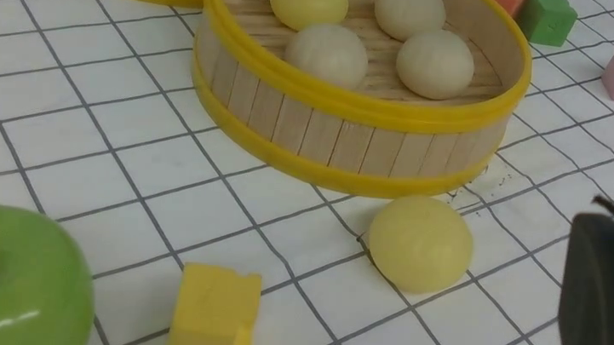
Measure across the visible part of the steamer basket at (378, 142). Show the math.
Physical size ~ 19.4 cm
Edge pixels: (204, 12), (508, 118)
Apparent size = sqrt((508 - 204)**2 + (118 - 12)**2) = 322 px
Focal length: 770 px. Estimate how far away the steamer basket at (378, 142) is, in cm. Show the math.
Distance from the camera = focal length * physical size / apparent size = 770 * 19.4 / 322 = 46.4 cm
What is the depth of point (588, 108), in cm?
61.6
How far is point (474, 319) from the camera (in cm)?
40.7
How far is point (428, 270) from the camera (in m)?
0.392
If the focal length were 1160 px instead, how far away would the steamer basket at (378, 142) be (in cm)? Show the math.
Distance from the camera = focal length * physical size / apparent size = 1160 * 19.4 / 322 = 69.9 cm
